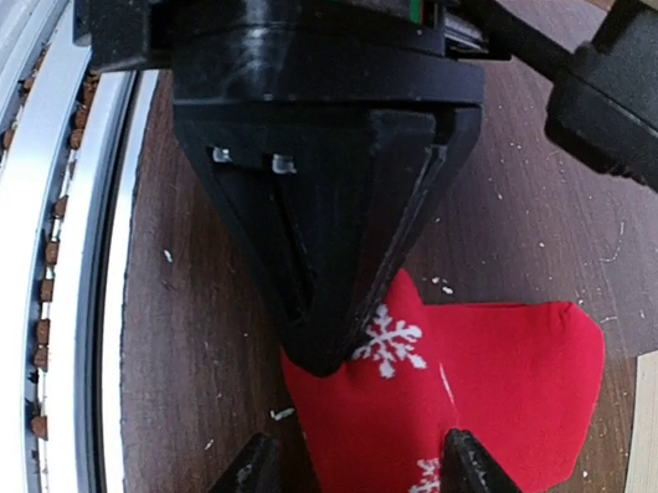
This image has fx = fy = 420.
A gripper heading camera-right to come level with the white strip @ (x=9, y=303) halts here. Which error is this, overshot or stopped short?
overshot
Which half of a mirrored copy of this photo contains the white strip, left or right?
right
